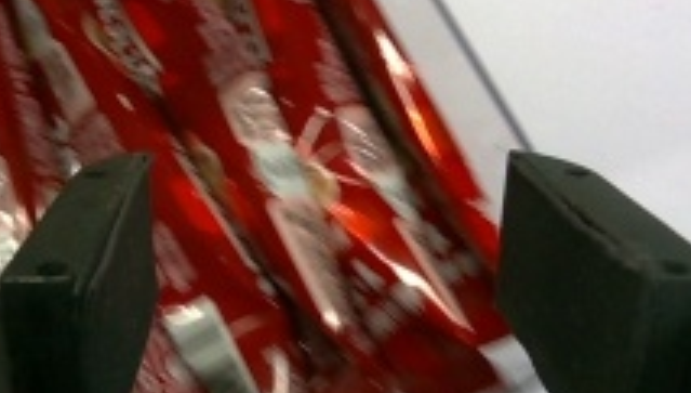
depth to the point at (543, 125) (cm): 23.6
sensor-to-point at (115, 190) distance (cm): 8.5
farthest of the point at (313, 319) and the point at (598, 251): point at (313, 319)
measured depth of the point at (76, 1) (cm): 15.0
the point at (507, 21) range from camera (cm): 26.3
